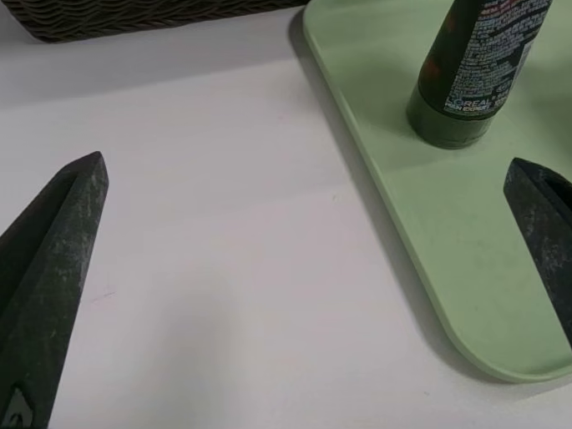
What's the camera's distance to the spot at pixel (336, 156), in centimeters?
30.4 cm, roughly.
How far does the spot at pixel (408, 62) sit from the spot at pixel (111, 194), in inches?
approx 8.0 in
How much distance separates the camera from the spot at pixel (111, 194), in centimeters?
About 27.7 cm.
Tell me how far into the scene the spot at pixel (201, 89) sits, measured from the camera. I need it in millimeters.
I'd estimate 321 mm.
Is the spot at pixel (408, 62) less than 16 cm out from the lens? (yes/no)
No.
